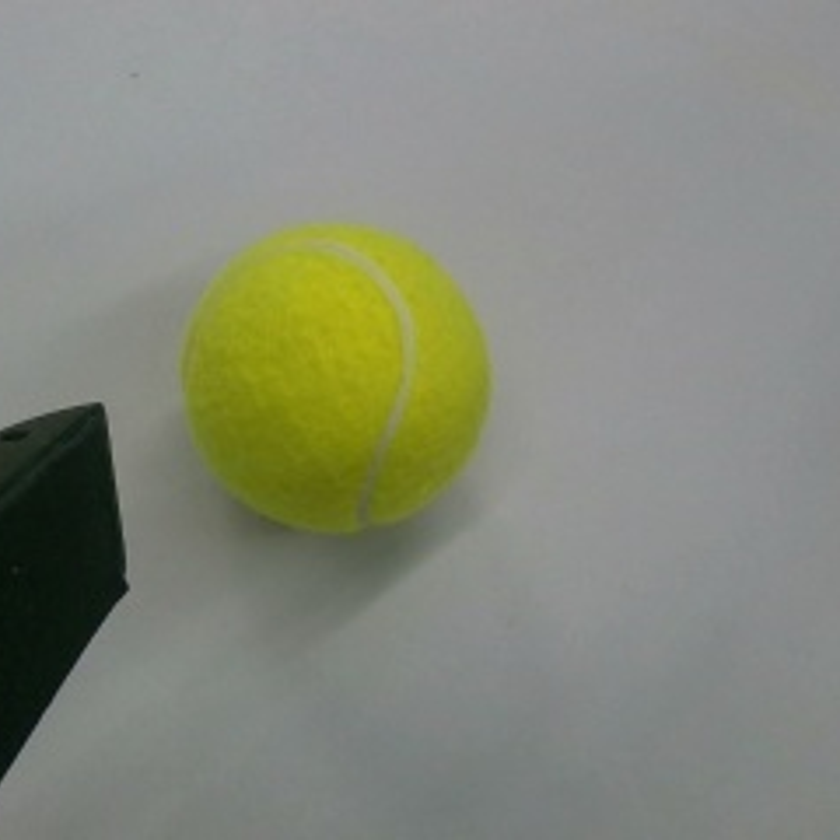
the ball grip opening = 0.061 m.
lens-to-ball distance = 0.138 m.
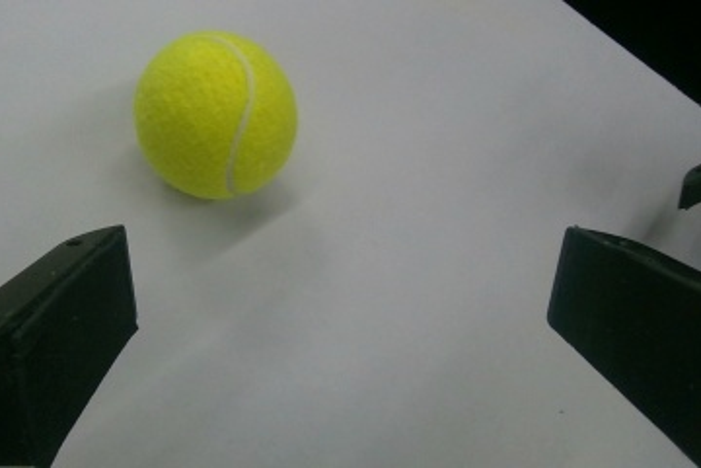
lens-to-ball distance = 0.148 m.
